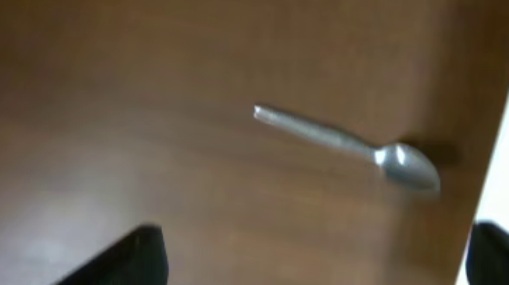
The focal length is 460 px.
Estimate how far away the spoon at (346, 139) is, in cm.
32.0
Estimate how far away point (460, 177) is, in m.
0.317
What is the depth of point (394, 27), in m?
0.296
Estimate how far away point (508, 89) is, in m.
0.301
